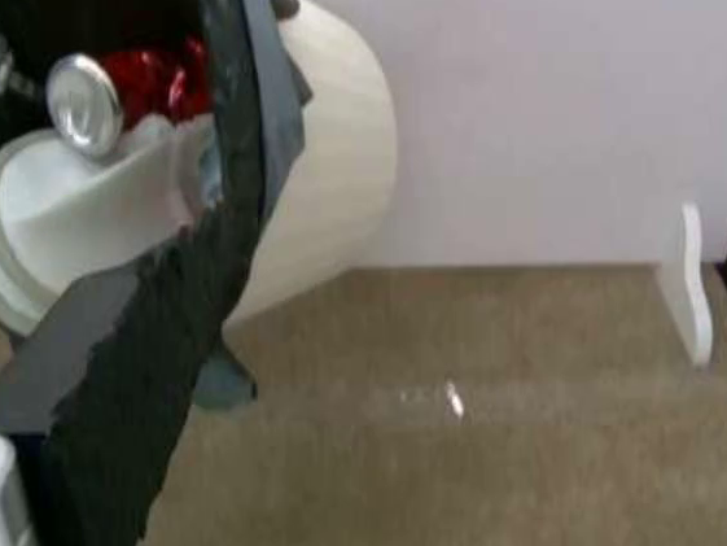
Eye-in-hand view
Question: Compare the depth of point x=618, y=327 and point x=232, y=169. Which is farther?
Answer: point x=618, y=327

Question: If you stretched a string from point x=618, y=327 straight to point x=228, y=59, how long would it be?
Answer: 63.4cm

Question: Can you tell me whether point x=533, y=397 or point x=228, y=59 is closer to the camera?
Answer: point x=228, y=59

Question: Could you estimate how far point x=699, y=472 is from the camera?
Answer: 70.6cm

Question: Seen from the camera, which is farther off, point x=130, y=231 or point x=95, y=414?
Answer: point x=130, y=231

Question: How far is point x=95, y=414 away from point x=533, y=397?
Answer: 72.7cm

